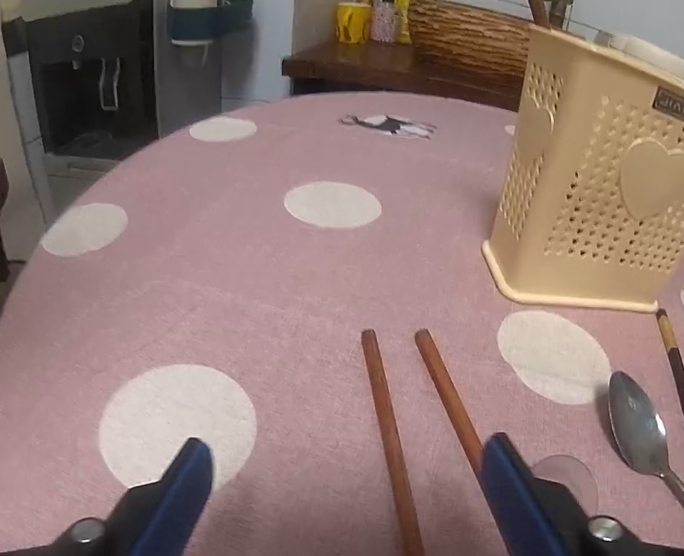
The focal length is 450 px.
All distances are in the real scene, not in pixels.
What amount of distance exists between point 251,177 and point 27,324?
210 millimetres

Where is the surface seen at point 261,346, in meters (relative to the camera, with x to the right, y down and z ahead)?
(-0.039, 0.033, 0.211)

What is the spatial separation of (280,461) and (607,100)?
219 mm

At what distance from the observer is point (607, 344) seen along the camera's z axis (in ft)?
0.761

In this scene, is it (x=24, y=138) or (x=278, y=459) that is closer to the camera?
(x=278, y=459)

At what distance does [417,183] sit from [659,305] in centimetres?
22.0

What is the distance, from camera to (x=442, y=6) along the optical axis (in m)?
0.706

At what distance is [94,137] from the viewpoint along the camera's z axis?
774 mm

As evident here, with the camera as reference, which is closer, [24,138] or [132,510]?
[132,510]

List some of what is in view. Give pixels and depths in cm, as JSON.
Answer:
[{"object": "cream perforated plastic holder", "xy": [614, 194], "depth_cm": 20.6}]

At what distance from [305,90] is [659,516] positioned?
91.2 cm

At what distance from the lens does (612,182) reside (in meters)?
0.199

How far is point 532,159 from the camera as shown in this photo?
0.221 meters

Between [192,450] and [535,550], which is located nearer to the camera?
[535,550]

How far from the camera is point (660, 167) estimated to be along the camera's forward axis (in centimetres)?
19.0

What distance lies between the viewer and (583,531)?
0.063 meters

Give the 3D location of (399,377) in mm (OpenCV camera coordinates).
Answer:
(27, 46, 203)

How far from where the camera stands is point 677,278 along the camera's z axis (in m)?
0.301
